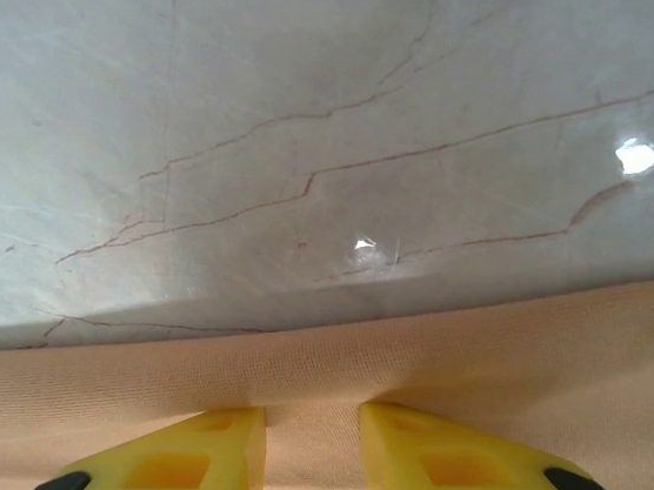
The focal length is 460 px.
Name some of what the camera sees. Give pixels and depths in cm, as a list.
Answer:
- tan fabric [112, 400]: 8.7 cm

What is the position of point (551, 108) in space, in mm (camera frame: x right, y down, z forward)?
(25, -15, 53)

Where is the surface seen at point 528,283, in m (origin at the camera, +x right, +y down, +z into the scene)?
(0.029, 0.006, 0.068)

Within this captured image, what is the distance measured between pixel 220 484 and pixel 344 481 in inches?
2.09

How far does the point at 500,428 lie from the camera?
0.284ft

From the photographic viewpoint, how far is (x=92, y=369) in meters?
0.088

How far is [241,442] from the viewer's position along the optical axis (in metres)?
0.071

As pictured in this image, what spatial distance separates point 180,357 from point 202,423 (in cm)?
1.3

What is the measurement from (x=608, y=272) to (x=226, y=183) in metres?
0.054

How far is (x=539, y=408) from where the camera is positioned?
0.268 feet

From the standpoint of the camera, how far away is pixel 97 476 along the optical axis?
0.201 feet

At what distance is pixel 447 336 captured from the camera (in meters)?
0.073

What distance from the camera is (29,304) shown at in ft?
0.290

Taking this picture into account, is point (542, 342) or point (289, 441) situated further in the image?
point (289, 441)

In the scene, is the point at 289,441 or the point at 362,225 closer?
the point at 362,225

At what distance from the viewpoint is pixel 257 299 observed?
0.256ft
